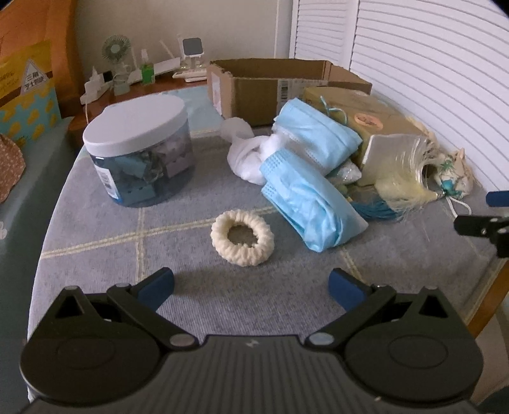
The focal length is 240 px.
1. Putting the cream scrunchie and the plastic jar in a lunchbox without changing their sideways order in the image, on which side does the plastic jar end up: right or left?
Left
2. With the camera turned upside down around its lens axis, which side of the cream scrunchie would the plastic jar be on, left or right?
Right
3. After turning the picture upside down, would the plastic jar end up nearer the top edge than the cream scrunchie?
No
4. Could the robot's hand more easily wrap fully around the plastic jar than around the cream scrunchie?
No
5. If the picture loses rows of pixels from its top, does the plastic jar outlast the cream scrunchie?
No
